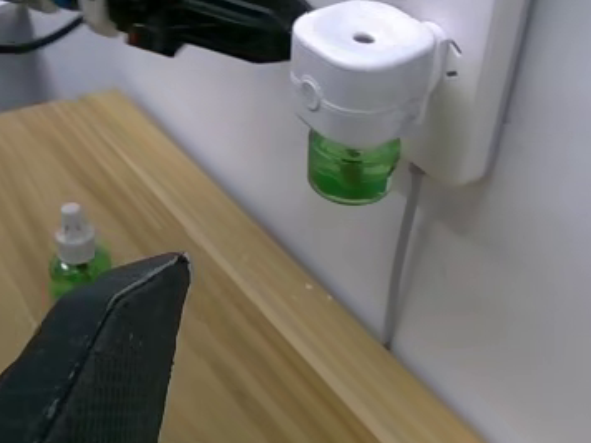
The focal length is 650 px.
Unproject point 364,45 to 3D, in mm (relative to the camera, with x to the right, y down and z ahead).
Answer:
(28, -70, 254)

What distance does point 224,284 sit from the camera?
0.510 meters

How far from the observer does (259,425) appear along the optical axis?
0.416 metres

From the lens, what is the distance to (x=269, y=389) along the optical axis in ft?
1.430

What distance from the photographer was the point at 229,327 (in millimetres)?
476

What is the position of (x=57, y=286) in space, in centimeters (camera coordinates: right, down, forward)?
(-16.6, 4.5, 47.5)

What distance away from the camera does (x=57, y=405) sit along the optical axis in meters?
0.065

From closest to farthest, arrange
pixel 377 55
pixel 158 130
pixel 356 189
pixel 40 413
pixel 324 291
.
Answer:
1. pixel 40 413
2. pixel 377 55
3. pixel 356 189
4. pixel 324 291
5. pixel 158 130

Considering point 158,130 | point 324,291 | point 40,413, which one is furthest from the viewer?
point 158,130

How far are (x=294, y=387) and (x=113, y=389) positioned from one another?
0.373 m

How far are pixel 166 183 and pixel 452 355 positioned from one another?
1.021 ft

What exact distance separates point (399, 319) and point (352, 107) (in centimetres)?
22.7

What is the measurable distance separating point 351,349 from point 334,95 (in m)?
0.249

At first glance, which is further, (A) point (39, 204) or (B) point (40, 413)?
(A) point (39, 204)

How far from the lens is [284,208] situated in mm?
521

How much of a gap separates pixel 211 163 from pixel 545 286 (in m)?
0.357

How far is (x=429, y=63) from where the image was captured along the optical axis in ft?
0.864

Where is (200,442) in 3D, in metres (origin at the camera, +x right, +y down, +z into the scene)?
(-0.057, 0.134, 0.406)

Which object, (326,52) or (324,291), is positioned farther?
(324,291)

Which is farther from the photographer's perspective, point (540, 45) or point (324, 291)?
point (324, 291)

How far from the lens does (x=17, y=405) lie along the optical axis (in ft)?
0.212

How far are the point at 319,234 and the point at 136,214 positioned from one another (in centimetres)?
17.2

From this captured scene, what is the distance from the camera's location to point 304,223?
50.4 cm
